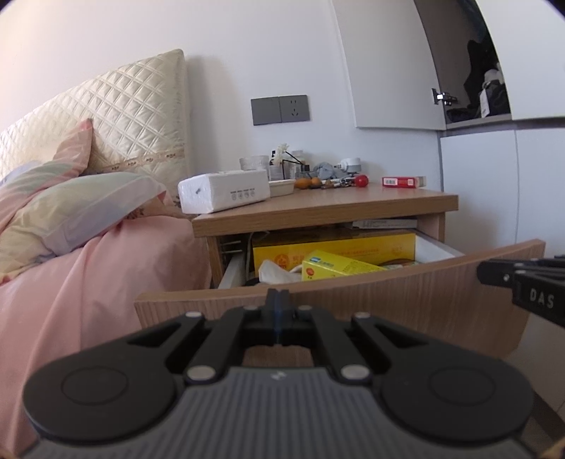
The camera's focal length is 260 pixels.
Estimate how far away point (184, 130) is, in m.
0.645
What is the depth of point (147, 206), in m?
0.520
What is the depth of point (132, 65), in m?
0.569
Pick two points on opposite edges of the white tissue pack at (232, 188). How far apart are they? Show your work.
Actual size ≈ 16.1 cm
Edge pixels: (179, 199), (268, 182)
Apparent size = √((268 − 179)² + (199 − 182)²) = 91 px
